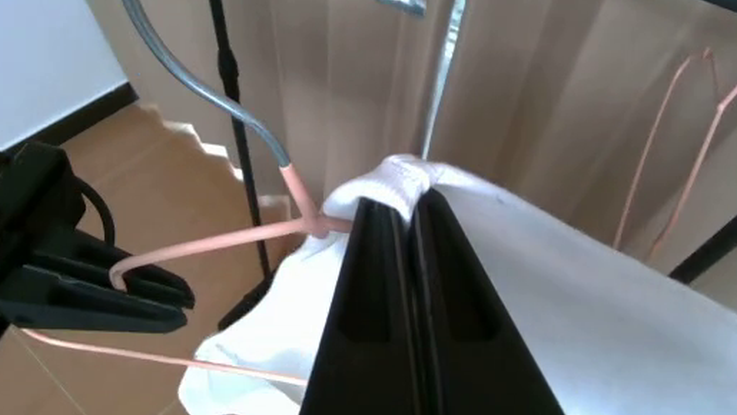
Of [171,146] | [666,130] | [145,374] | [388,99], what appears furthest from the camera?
[171,146]

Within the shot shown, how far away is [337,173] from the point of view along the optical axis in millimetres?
1123

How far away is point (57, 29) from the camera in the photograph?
144.0cm

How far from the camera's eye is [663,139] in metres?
0.613

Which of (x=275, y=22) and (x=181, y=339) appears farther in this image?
(x=181, y=339)

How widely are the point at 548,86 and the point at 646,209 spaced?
0.837 feet

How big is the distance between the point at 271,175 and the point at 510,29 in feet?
3.016

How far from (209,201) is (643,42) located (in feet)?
4.923

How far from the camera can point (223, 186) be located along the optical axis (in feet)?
5.717

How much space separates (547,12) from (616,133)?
20.1cm

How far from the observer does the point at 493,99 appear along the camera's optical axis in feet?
2.367

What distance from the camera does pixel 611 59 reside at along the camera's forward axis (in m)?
0.577

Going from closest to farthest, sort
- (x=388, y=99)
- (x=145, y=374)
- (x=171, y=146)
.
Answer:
(x=388, y=99) → (x=145, y=374) → (x=171, y=146)

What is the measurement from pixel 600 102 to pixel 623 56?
7.5 centimetres

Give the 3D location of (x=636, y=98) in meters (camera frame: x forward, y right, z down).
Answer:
(0.595, 0.348, -0.143)

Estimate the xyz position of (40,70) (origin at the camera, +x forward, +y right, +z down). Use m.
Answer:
(1.459, -1.061, -0.442)

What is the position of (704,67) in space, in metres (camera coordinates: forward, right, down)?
(0.524, 0.387, -0.161)

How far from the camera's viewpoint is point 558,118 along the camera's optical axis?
0.681 metres

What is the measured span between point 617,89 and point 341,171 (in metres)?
0.637

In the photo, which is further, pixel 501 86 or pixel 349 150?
pixel 349 150

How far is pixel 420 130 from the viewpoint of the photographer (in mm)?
847

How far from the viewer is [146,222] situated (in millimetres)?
1618

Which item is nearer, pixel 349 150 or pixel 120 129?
pixel 349 150
